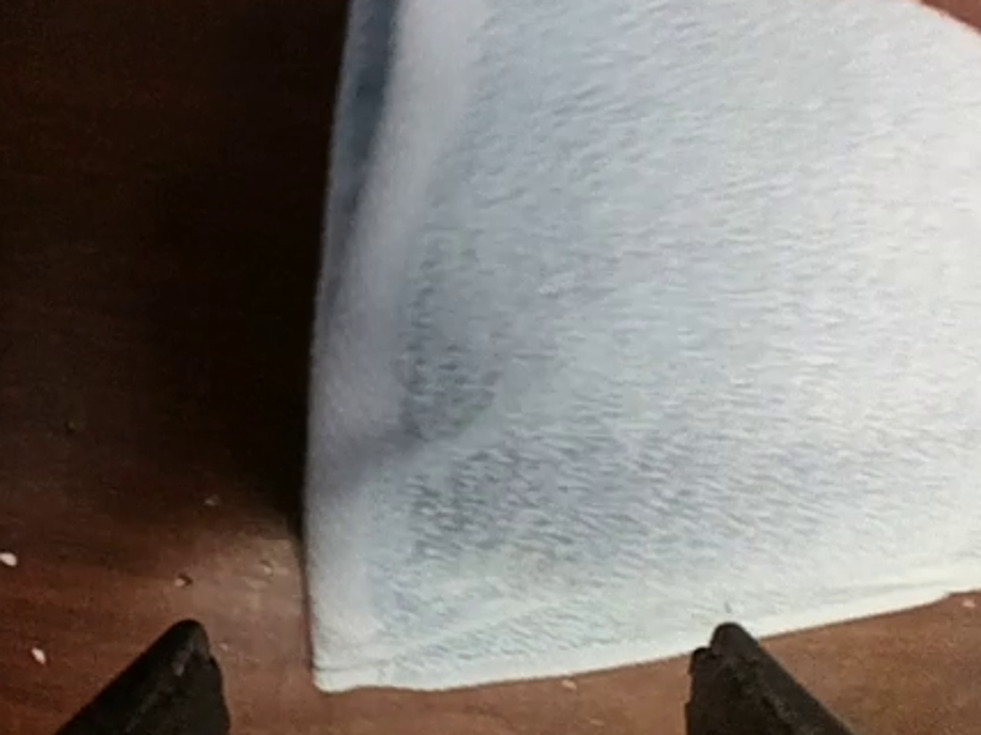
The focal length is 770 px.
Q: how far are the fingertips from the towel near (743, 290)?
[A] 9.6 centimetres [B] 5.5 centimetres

A

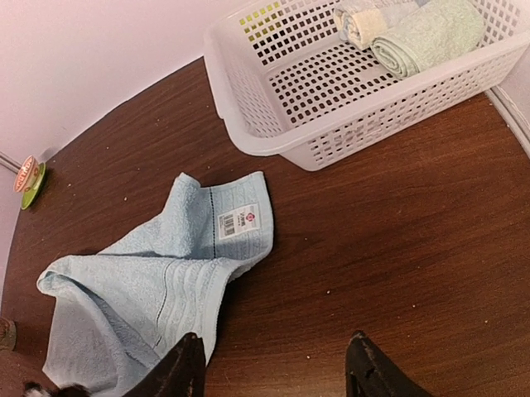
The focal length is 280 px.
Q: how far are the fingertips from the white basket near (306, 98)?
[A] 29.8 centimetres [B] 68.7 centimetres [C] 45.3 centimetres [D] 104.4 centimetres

A

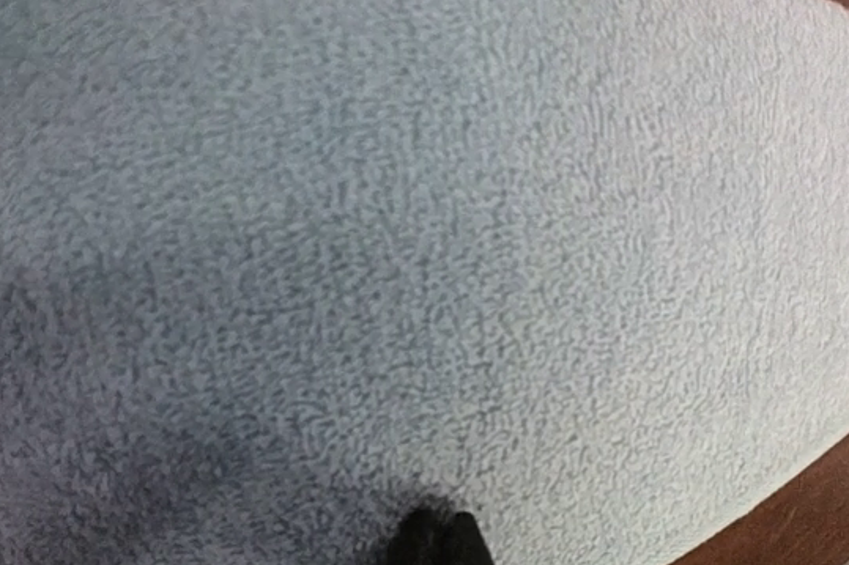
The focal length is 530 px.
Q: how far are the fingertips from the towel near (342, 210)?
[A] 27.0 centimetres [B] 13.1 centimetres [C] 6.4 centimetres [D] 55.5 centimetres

C

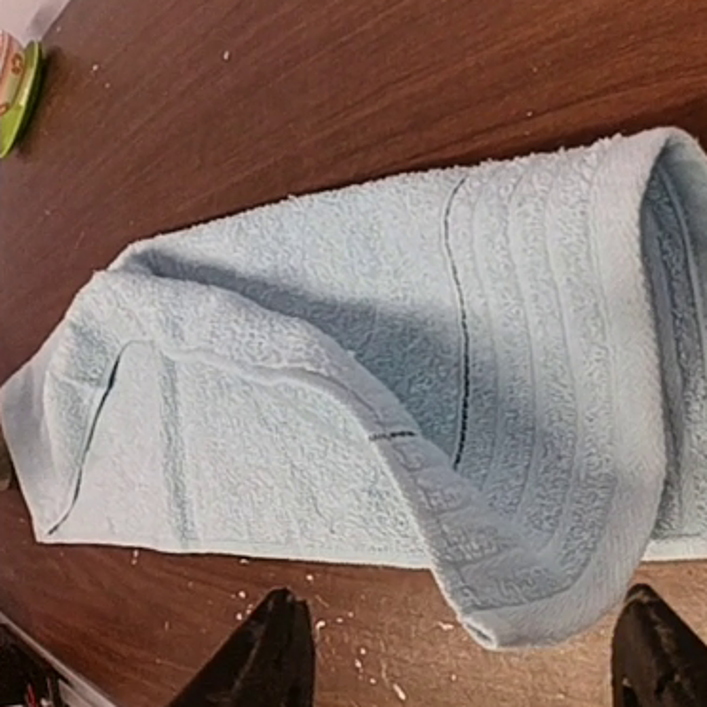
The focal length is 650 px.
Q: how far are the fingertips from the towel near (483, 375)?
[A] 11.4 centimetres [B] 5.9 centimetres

A

